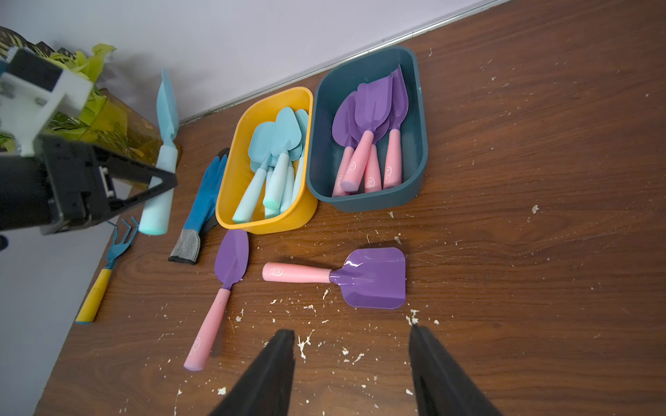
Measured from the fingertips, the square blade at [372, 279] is 21.1 cm away.
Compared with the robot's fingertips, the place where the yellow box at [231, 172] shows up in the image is higher.
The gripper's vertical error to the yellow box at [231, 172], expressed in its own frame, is 4.3 cm down.
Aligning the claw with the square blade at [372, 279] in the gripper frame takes 3.5 cm right and 12.2 cm down.
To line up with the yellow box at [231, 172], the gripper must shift left.
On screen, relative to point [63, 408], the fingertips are higher.
